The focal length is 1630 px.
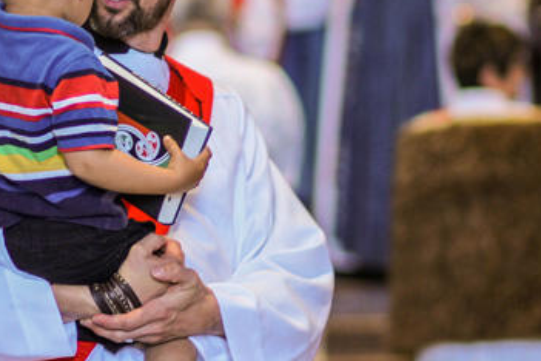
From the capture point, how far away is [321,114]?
8836mm

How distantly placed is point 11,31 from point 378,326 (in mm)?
5546

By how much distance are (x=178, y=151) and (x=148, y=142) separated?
5 centimetres

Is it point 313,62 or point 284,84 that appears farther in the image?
point 313,62

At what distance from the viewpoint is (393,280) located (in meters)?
5.56

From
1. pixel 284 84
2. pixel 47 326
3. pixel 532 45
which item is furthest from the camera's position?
pixel 532 45

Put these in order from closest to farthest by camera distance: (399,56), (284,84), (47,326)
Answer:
(47,326) → (284,84) → (399,56)

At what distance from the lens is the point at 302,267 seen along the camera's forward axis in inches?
111

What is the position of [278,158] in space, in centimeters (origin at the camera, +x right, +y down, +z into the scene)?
(3, -9, 635)

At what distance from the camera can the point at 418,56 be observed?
8297 millimetres

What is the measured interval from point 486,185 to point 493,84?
1.26 ft

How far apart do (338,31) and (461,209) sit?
3.23m

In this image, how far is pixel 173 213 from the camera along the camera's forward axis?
271 cm

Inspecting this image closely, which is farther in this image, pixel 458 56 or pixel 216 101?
pixel 458 56

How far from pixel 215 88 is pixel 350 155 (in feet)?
18.3

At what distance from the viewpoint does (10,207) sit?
2.55m

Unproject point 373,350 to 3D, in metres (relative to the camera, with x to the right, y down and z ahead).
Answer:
(0.50, 0.82, 7.90)

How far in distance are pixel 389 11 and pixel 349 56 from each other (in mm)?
357

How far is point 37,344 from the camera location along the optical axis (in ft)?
8.39

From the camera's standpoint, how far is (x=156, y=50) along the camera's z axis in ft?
9.18

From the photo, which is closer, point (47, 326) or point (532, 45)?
point (47, 326)

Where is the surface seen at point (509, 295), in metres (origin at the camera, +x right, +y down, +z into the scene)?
(0.80, 0.38, 5.49)

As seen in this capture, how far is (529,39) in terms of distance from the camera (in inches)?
393
